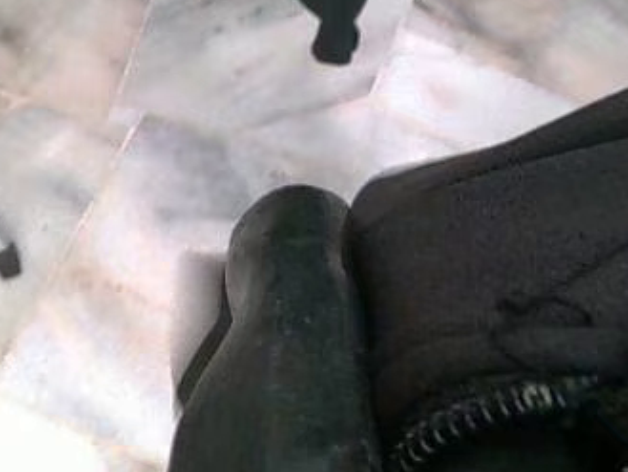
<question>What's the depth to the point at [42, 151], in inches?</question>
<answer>33.1</answer>
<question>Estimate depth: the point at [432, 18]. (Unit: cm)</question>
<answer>90.6</answer>
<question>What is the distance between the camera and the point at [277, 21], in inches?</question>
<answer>35.8</answer>
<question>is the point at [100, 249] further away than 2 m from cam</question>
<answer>No.</answer>
